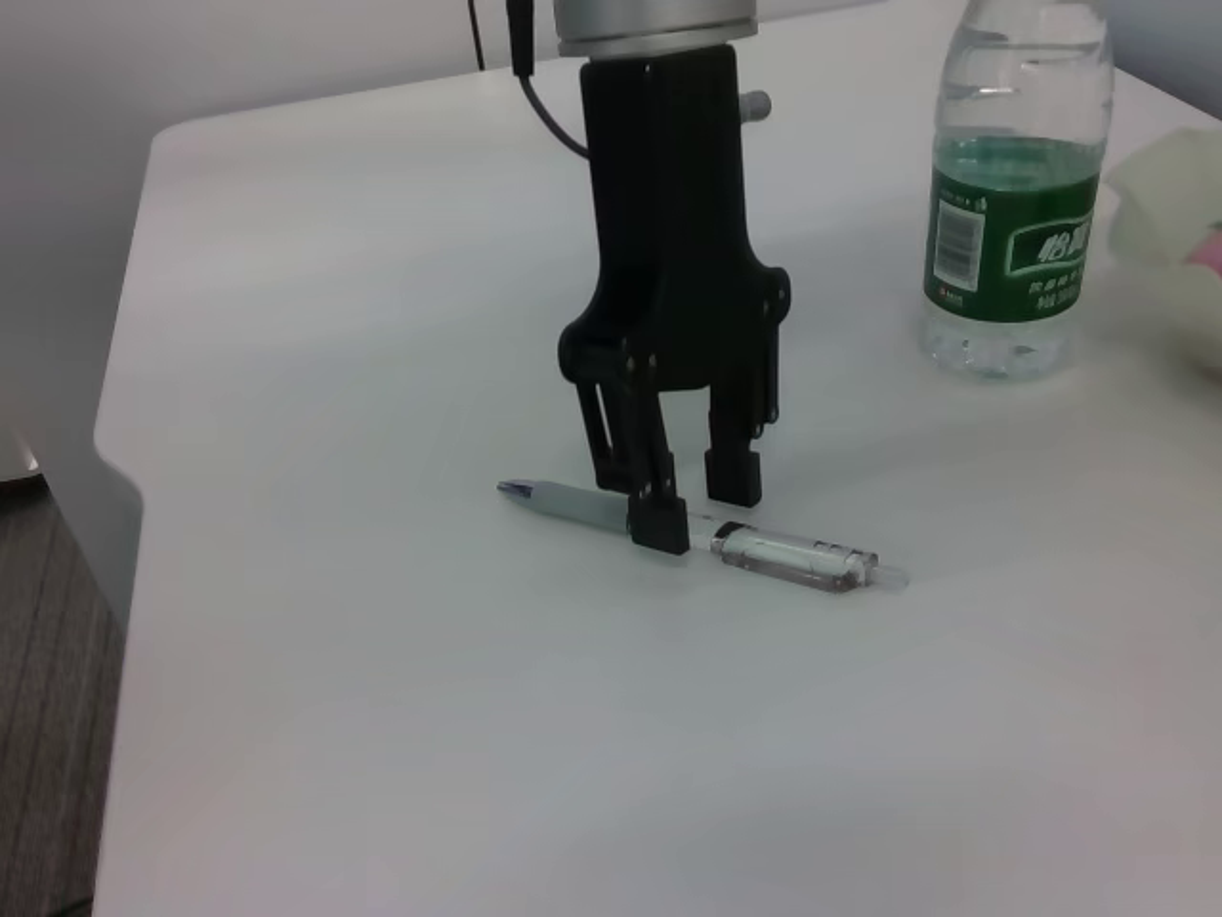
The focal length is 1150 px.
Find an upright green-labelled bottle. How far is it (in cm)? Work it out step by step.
Location: (1012, 182)
Endpoints: (932, 176), (1095, 197)
Size in pixels = sqrt((1095 - 932)^2 + (197 - 176)^2) = 164 px
Physical size: about 5.6 cm
Depth = focal length * physical size / size in pixels = 1150 * 5.6 / 164 = 39.3 cm
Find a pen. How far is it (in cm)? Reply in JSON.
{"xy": [764, 551], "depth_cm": 38.2}
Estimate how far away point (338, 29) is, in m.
0.771
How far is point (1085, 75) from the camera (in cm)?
38.9
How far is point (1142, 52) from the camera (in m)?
0.741
